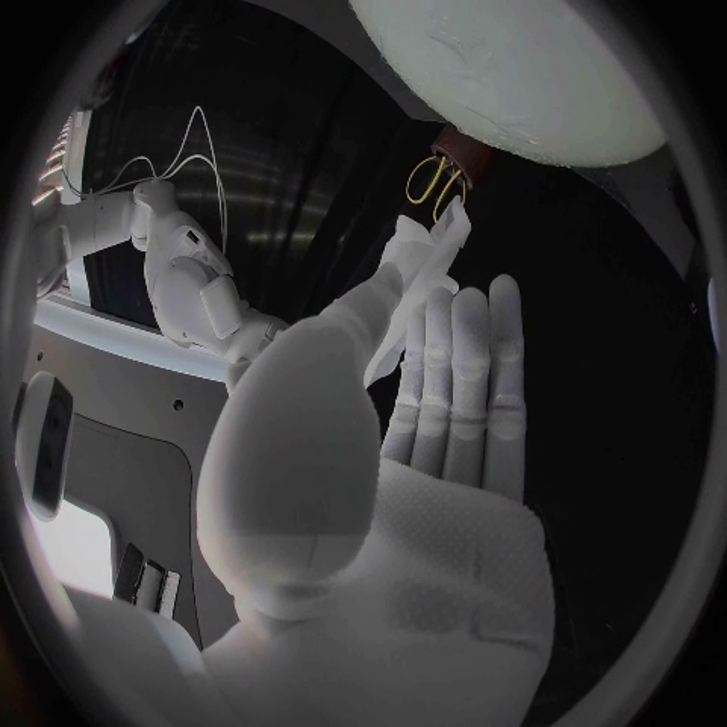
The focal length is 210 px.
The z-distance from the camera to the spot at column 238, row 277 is 95.6 cm.
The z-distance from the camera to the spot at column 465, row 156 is 21.0 cm.
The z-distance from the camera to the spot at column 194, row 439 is 94.6 cm.
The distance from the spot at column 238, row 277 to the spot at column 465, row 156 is 112.0 cm.
